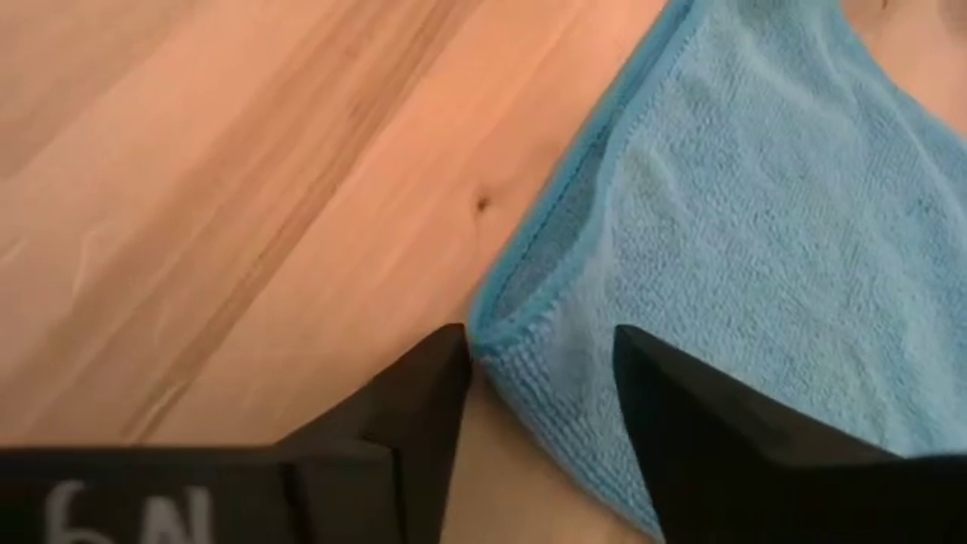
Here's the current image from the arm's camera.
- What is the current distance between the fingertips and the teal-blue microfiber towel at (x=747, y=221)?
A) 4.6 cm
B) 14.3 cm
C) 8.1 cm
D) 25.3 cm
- C
